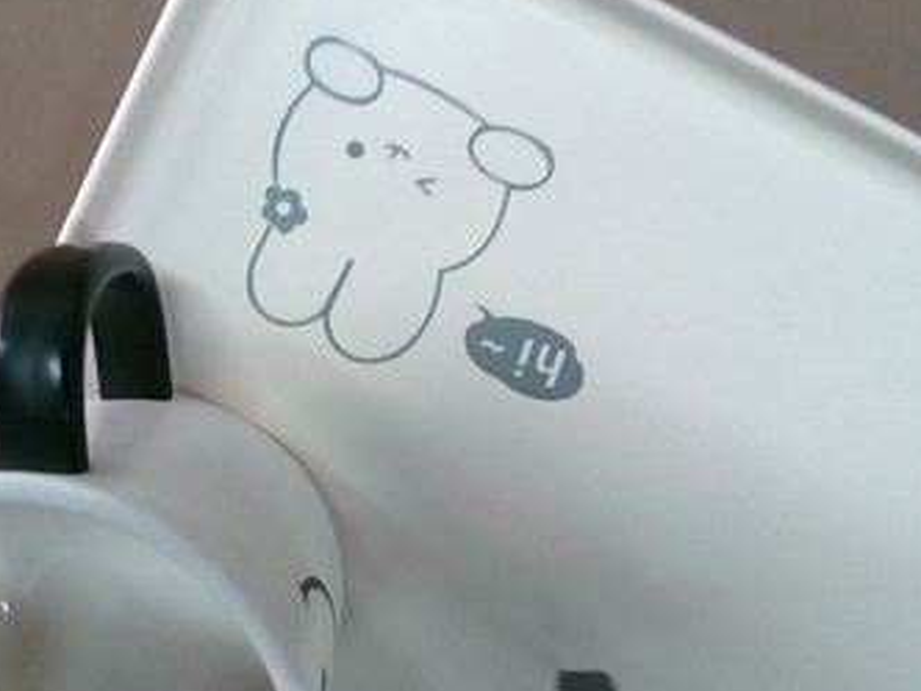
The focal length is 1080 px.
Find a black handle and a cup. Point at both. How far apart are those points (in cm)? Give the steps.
Black handle: at (70, 289), depth ≈ 18.2 cm
Cup: at (140, 595), depth ≈ 24.5 cm
Gap across the image ≈ 6.9 cm
Depth gap = 24.5 - 18.2 = 6.3 cm
Distance = √(gap across the image² + depth gap²) = √(6.9² + 6.3²) = 9.3 cm
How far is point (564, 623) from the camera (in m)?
0.249
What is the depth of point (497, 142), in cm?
23.5
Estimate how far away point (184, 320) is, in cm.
24.4
